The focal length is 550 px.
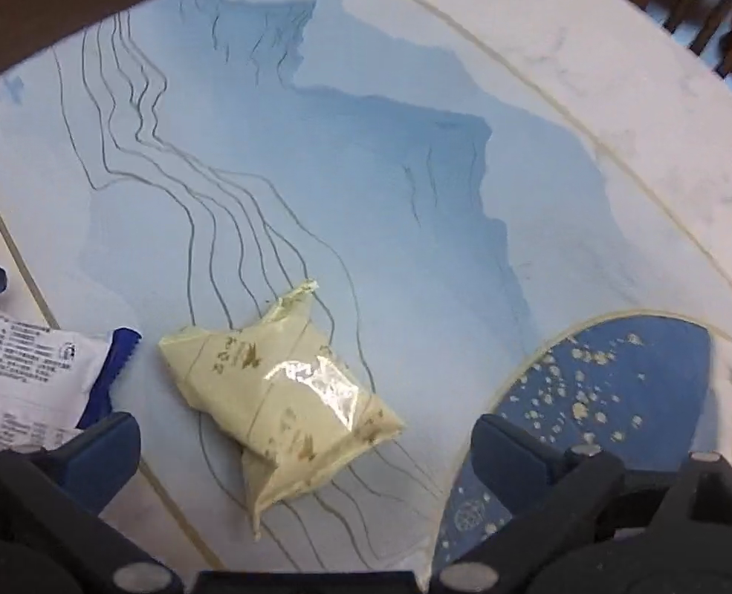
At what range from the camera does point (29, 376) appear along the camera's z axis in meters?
0.180

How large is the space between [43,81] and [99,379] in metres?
0.193

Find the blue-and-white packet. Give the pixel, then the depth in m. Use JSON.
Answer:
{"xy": [21, 379], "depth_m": 0.179}

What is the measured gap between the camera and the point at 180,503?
0.188m

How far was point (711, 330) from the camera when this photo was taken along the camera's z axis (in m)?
0.256

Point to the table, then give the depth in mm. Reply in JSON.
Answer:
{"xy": [653, 141], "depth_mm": 308}

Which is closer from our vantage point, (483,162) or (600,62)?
(483,162)

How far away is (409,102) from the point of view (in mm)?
286

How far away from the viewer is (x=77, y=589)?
4.9 cm

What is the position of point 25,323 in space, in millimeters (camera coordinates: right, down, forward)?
(-131, 11, 186)

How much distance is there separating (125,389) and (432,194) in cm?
16.4

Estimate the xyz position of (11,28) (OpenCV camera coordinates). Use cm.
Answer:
(-103.2, -80.6, 125.5)

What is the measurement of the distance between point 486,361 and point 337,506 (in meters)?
0.086

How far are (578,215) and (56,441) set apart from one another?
0.854 ft

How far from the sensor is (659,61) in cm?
35.0

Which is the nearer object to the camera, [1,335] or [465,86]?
[1,335]

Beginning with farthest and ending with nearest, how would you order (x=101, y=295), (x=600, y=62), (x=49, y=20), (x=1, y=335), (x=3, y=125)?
(x=49, y=20)
(x=600, y=62)
(x=3, y=125)
(x=101, y=295)
(x=1, y=335)

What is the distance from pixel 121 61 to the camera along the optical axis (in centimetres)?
27.4

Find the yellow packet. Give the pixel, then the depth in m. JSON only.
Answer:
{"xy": [283, 401], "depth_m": 0.167}

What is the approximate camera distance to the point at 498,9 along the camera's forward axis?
34.0cm
